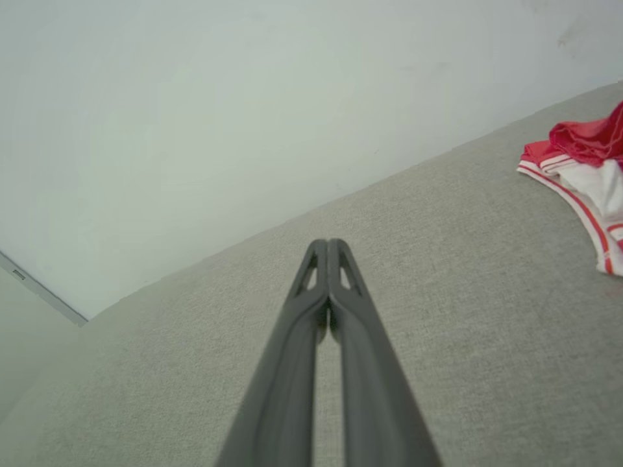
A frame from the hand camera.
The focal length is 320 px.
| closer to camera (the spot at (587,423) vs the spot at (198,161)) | The spot at (587,423). |
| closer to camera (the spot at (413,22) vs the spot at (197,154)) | The spot at (413,22). |
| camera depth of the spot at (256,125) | 63.8 cm. |
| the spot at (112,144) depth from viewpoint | 70.8 cm. |
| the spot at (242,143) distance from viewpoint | 66.2 cm. |
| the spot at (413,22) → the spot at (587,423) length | 57.4 cm. |
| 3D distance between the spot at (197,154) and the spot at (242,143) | 10.7 cm. |
